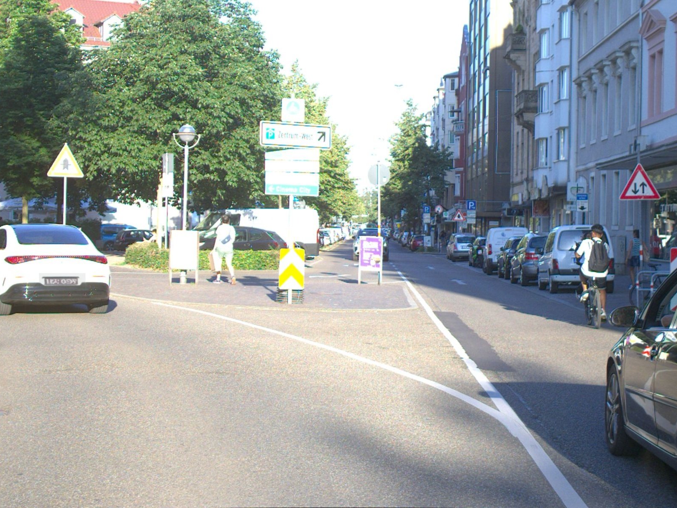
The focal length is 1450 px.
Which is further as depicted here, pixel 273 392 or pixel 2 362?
pixel 2 362

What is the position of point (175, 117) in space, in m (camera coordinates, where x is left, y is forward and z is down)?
(5.56, 49.40, -4.61)

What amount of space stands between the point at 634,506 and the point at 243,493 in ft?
7.32

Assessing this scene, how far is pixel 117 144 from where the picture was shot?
161 ft

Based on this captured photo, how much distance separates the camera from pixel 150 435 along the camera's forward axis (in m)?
10.7

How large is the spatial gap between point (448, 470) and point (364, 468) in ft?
1.77

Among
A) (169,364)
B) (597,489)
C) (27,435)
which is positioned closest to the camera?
(597,489)

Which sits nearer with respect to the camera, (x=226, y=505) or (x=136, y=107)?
(x=226, y=505)

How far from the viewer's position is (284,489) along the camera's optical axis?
8617 millimetres

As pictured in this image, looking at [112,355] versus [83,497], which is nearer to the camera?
[83,497]

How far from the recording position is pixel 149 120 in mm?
48812

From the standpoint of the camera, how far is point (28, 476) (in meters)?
8.91

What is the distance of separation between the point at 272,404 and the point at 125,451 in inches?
107

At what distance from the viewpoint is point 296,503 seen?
26.8ft

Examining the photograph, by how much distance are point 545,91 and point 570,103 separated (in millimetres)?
11607

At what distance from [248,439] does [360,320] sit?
1354cm

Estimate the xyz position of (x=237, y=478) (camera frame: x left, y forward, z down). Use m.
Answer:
(0.62, 8.93, 1.37)

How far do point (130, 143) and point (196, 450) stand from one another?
38.9 metres

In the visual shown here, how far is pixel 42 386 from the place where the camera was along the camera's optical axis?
13799 mm

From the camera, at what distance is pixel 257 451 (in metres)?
10.1

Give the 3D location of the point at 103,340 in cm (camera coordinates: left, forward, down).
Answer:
(308, 1896, 113)

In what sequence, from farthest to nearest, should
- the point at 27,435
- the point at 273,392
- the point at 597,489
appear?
the point at 273,392
the point at 27,435
the point at 597,489

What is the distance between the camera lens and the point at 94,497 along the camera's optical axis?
8.25m
